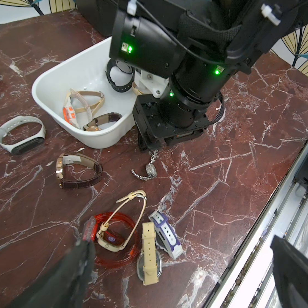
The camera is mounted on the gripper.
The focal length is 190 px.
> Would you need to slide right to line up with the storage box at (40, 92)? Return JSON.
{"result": false}
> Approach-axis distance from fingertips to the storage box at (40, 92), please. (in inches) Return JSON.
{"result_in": 9.9}
